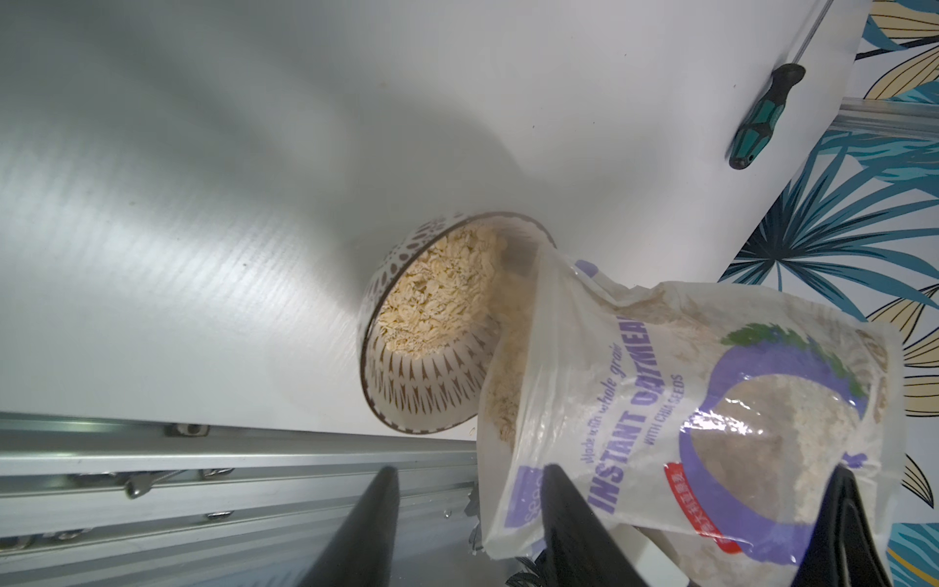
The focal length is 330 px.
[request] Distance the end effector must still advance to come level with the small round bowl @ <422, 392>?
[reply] About 80 mm.
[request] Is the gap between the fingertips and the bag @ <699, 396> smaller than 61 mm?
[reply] No.
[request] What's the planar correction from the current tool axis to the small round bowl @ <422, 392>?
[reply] Left by 26 mm; down by 43 mm.
